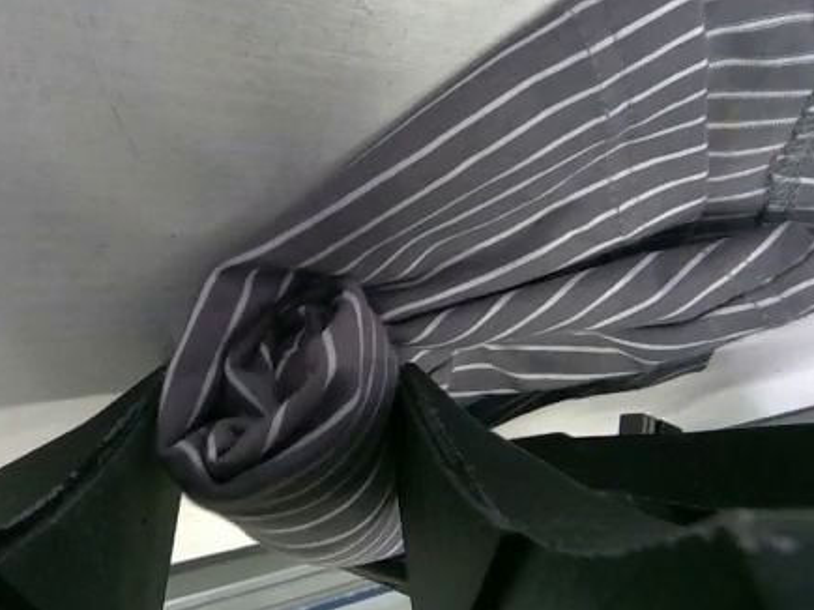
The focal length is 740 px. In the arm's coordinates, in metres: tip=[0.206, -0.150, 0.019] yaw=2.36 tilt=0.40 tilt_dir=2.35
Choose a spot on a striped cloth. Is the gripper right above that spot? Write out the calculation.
Striped cloth: pixel (616, 199)
Spot straight below the gripper: (291, 375)
Error right in the image ≈ 0.069 m
Error up in the image ≈ 0.026 m
Image right, in the arm's axes = (cos(yaw), sin(yaw)) = (cos(2.36), sin(2.36)) = (-0.710, 0.704)
Image up, in the arm's axes = (-sin(yaw), cos(yaw)) = (-0.704, -0.710)
Move = error right × image right + error up × image up = 0.069 × (-0.710, 0.704) + 0.026 × (-0.704, -0.710) = (-0.067, 0.030) m
Target = tip + move = (0.206, -0.150) + (-0.067, 0.030) = (0.139, -0.120) m
Length of the move = √((-0.067)² + 0.030²) = 0.073 m
Lined up (within 0.02 m)? 0.073 ≥ 0.02, so no
